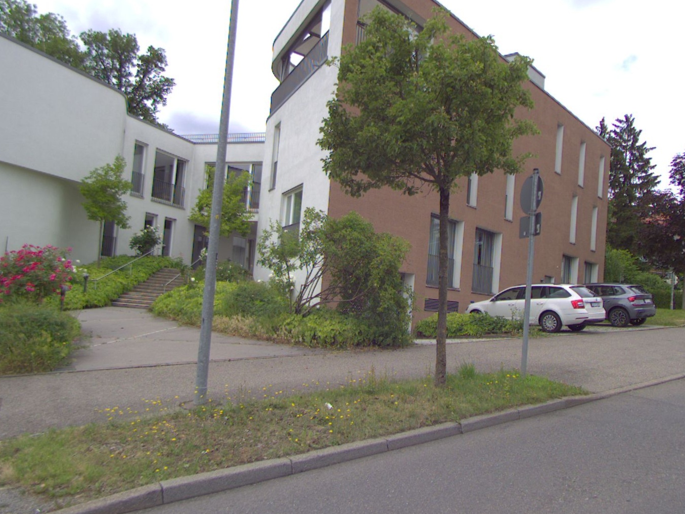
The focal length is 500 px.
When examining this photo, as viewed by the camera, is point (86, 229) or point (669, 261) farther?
point (669, 261)

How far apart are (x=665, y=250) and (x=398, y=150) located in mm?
24795

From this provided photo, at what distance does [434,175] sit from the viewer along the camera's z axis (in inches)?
238

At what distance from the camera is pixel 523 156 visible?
6933 mm

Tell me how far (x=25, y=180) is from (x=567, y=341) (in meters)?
18.7

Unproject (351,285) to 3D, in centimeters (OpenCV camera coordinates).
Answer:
(22, 67, 1206)

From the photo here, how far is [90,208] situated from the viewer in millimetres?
18233

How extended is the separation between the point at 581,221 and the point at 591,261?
3160mm

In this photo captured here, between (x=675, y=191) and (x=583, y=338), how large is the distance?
16003mm

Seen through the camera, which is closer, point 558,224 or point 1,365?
point 1,365

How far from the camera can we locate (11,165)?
17704mm

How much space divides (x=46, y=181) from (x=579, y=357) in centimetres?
1893

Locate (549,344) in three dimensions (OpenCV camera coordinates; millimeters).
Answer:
(4830, 1954, 11538)

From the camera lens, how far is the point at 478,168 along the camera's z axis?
281 inches

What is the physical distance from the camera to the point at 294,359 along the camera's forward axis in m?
8.73

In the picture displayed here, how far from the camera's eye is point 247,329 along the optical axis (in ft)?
35.7

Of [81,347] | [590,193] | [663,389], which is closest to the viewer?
[663,389]

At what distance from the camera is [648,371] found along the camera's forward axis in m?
8.67

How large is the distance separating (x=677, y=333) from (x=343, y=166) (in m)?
13.8

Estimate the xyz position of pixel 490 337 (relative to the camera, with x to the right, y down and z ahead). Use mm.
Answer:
(3723, 1939, 12487)

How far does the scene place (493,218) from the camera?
70.5 ft

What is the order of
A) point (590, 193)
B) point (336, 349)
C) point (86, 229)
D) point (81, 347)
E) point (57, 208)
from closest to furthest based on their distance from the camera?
point (81, 347) < point (336, 349) < point (57, 208) < point (86, 229) < point (590, 193)

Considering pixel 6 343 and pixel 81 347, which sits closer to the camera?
pixel 6 343
